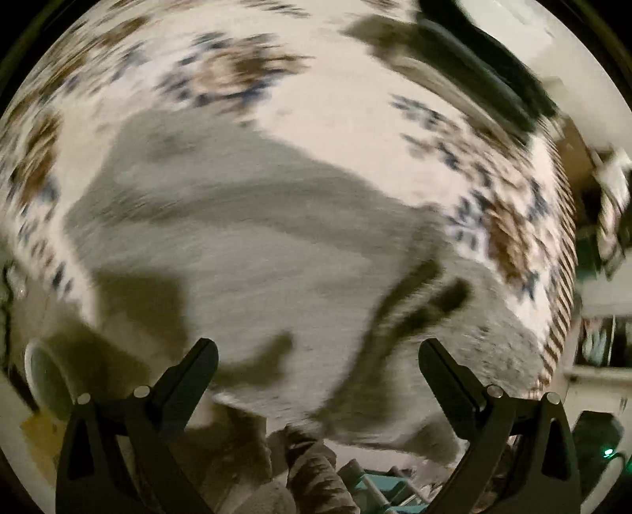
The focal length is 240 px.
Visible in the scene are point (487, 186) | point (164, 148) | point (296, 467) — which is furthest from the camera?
point (296, 467)

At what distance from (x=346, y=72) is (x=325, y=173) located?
0.674 feet

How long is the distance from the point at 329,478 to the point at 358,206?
2.189ft

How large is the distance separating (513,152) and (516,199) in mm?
146

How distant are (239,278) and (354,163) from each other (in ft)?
0.57

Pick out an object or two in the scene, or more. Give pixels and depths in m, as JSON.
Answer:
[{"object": "patterned cloth", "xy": [347, 111], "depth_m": 0.255}, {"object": "pants", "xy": [236, 245], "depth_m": 0.192}]

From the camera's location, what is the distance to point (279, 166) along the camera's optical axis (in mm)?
200

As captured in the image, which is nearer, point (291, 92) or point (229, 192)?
point (229, 192)

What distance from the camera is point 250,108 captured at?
0.728ft

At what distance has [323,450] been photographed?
0.60m

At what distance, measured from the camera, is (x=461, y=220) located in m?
0.28

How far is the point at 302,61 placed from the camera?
0.24 m

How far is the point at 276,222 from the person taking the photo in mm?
201

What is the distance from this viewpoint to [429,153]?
280 millimetres

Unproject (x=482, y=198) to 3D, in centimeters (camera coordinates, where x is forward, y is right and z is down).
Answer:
(30.1, 25.0, -11.0)

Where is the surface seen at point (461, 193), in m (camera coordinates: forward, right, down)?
(0.289, 0.199, -0.107)

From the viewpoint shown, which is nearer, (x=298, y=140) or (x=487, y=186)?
(x=298, y=140)

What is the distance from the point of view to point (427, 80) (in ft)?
0.93
